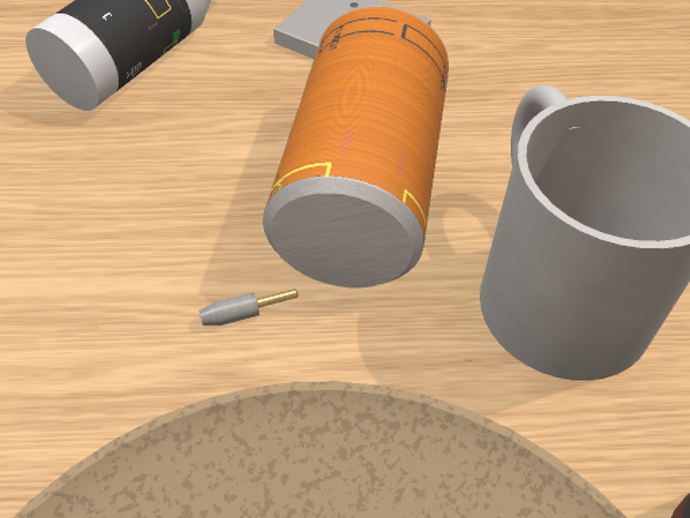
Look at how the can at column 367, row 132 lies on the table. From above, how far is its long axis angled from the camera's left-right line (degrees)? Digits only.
80

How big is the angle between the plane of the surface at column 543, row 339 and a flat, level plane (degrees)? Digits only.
90

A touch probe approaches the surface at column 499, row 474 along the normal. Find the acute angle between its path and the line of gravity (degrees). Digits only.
29

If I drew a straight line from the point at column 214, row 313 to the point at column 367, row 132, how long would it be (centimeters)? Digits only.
9.6

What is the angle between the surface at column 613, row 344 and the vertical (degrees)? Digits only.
0

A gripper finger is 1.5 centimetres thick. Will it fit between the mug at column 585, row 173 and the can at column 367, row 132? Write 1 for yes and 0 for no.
1

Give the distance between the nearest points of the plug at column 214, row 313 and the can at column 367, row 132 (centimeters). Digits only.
0.7

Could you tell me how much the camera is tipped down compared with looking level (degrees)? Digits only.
52

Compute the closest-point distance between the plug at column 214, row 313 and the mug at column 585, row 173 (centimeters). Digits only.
7.9

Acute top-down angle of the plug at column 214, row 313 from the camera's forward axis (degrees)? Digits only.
70

